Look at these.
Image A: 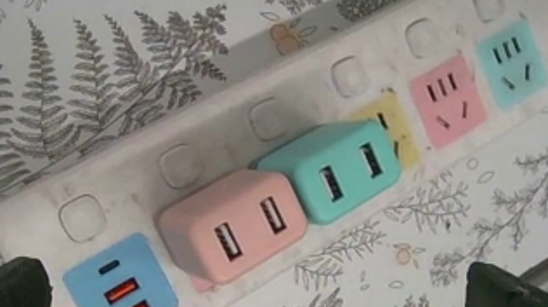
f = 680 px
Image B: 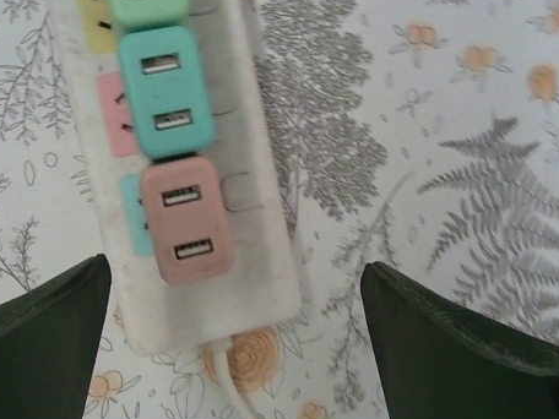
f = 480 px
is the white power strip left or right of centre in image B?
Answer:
Left.
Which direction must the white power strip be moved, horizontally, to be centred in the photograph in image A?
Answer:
Right.
